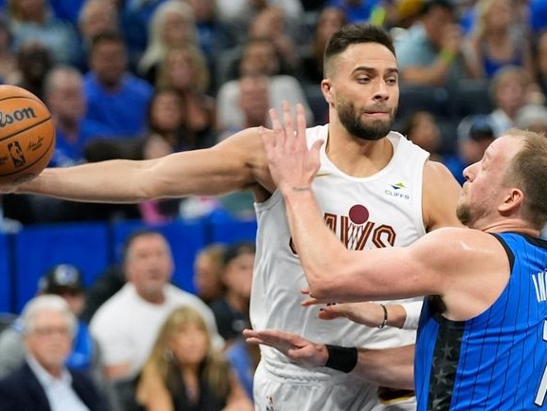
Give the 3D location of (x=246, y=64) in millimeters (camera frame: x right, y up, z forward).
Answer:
(-250, 1332, 24673)

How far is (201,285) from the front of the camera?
20.1 meters

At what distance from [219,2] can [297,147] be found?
17862 mm

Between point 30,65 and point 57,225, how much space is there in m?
2.55

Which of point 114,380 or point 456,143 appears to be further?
point 456,143

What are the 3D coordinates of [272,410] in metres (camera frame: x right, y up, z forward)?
(0.00, -0.92, 11.80)

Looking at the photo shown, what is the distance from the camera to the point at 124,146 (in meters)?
20.9

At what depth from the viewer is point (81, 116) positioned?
22785mm

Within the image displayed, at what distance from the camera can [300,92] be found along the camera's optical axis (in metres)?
25.0

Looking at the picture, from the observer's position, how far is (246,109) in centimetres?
2323

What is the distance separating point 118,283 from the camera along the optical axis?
1992 centimetres

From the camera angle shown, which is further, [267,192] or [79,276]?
[79,276]

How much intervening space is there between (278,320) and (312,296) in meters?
1.87

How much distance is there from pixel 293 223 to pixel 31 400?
269 inches

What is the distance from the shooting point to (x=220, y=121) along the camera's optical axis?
24064 mm

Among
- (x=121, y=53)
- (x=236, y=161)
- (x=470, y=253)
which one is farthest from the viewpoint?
(x=121, y=53)

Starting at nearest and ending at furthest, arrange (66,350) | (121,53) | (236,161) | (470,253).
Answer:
1. (470,253)
2. (236,161)
3. (66,350)
4. (121,53)

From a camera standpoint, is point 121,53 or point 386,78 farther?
point 121,53

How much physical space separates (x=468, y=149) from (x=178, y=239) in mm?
3060

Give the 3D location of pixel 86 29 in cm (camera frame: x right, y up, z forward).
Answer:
(-184, 173, 2582)

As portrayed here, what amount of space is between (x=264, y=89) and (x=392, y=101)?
39.7 feet

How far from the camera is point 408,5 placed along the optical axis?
2853 cm

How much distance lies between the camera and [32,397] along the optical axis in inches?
650
